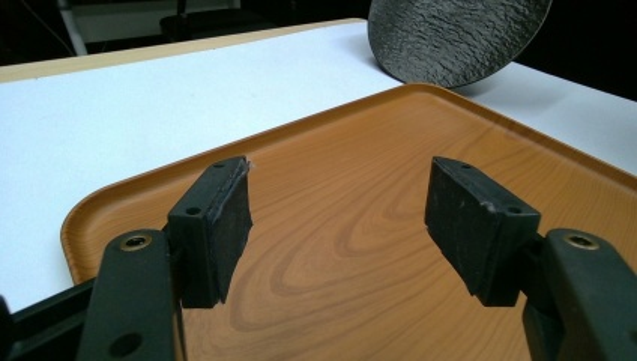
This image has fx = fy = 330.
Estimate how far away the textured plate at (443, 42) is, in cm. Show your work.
Physical size ~ 18.5 cm
Opposite edges: (370, 43), (528, 43)
Apparent size = 528 - 370 = 158 px
Distance from the camera = focal length * physical size / apparent size = 330 * 18.5 / 158 = 38.6 cm
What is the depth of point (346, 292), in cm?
17.9
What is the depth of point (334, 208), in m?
0.23
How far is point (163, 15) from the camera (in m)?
1.41
